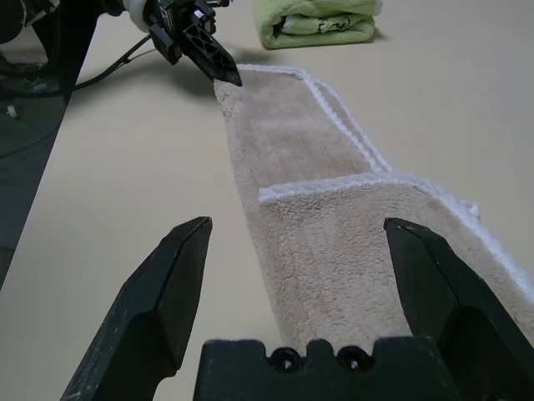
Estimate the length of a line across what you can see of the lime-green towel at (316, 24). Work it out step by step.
True size ~ 17.0 cm
Edge pixels: (256, 24), (374, 24)
Size in the image = 374 - 256 = 118 px
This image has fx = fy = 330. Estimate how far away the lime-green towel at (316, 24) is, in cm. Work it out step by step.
Distance = focal length * true size / size in the image = 330 * 17.0 / 118 = 47.5 cm
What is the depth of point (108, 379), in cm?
6.2
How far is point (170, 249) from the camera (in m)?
0.095
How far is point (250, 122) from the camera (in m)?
0.338
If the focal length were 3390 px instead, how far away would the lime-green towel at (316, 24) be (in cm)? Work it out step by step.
Distance = focal length * true size / size in the image = 3390 * 17.0 / 118 = 488.4 cm
